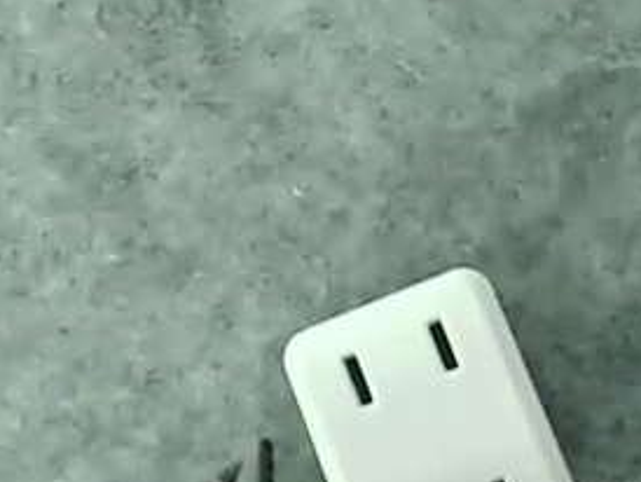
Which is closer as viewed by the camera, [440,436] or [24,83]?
[440,436]

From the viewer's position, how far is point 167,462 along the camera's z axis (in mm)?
161

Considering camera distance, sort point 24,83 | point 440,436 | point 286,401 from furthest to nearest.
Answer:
1. point 24,83
2. point 286,401
3. point 440,436

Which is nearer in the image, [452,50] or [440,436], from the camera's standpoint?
[440,436]

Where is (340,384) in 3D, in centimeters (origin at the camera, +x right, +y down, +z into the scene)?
(0.3, 1.9, 13.8)

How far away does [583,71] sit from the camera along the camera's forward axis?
163mm

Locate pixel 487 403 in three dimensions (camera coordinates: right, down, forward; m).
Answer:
(0.021, 0.021, 0.133)

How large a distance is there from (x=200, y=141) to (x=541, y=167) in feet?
0.179

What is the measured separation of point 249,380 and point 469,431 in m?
0.041

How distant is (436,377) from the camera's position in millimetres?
135

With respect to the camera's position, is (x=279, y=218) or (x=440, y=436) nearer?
(x=440, y=436)

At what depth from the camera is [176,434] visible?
0.161 meters

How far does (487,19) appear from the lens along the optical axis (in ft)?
0.551

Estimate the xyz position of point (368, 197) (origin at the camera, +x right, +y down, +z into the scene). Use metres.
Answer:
(0.007, -0.007, 0.164)

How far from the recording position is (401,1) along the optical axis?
0.563ft

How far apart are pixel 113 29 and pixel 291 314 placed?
5.8cm

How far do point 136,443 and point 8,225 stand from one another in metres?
0.042

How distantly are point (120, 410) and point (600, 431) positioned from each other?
0.073 meters

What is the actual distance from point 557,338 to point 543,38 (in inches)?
1.86

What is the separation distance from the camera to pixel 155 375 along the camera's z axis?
0.538ft

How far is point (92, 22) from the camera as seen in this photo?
18.1 centimetres

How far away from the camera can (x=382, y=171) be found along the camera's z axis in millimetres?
165

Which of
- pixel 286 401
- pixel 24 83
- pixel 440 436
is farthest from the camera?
pixel 24 83
